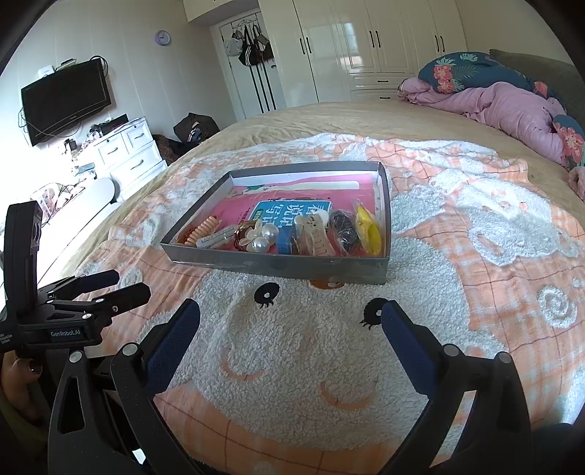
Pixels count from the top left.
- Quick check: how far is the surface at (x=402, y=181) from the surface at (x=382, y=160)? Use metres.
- About 0.082 metres, straight-line.
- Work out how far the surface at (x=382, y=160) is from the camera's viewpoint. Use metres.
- Close to 0.399 metres.
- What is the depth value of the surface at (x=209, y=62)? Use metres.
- The depth is 2.253 metres.
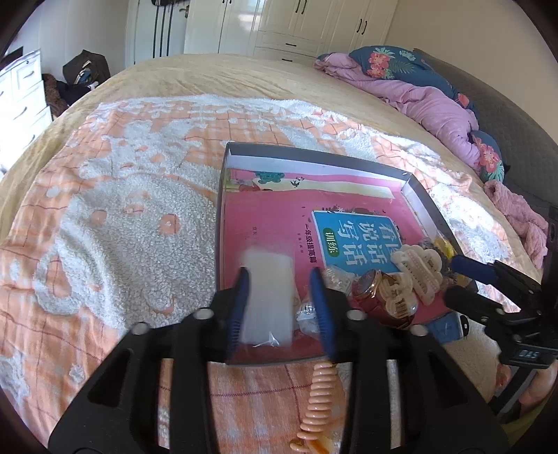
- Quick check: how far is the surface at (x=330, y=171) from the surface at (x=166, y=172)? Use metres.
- About 0.217 metres, straight-line.
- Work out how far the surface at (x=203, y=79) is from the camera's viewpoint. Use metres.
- Close to 0.561 metres.
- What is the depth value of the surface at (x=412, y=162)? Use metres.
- The depth is 0.400 metres.
